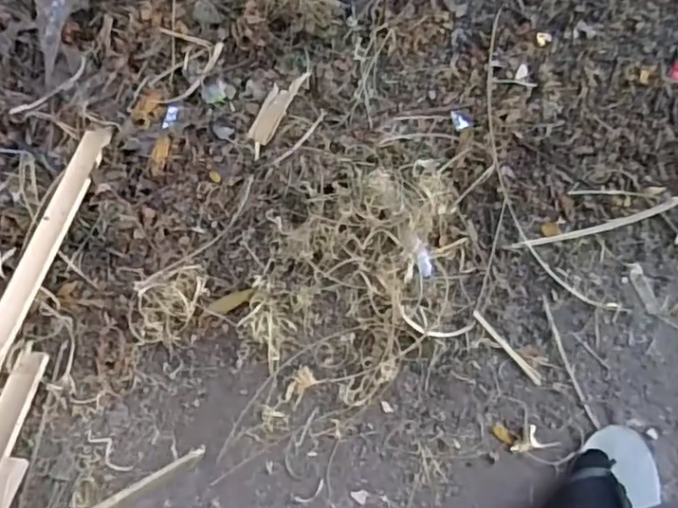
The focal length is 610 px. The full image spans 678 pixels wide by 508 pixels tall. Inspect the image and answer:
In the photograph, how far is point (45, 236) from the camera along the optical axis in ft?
2.38

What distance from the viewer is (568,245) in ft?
2.69

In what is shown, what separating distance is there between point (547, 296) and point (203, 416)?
463mm

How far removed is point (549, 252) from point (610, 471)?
11.03 inches

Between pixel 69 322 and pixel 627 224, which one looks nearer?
pixel 69 322

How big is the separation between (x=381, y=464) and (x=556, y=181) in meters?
0.44

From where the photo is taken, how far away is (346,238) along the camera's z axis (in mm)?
746

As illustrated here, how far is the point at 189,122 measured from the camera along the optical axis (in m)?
0.78

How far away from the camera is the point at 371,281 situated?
2.489ft

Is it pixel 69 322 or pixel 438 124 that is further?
pixel 438 124

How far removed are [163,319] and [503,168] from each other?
48.1 cm

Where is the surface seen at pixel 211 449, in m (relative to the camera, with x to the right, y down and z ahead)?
(-0.151, 0.232, 0.729)

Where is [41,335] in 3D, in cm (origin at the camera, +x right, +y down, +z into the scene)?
(-35.6, 9.7, 73.6)

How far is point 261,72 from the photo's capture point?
79.3cm

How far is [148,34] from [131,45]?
26 mm

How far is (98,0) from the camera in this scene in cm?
78.4

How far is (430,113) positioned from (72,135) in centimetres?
46.3

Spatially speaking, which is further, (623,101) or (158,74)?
(623,101)

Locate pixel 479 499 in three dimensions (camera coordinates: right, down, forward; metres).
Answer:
(0.162, 0.284, 0.707)

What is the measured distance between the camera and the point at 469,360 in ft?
2.48

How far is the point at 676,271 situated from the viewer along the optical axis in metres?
0.82
